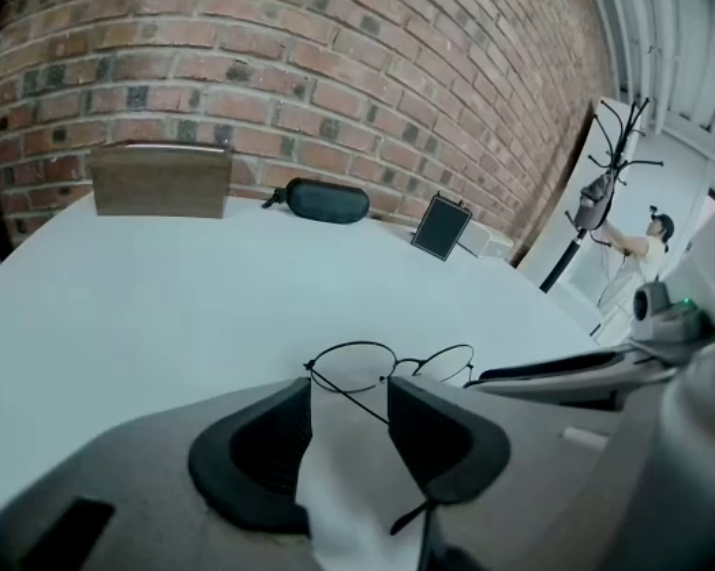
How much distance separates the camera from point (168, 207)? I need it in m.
0.212 m or so.

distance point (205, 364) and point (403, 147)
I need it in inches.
Somewhere around 21.2 in.

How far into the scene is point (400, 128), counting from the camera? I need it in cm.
About 39.6 cm.

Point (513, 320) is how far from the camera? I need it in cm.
It's roughly 32.3 cm from the lens.

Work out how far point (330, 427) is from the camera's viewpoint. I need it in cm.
About 11.5 cm.

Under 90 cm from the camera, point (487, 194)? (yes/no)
yes

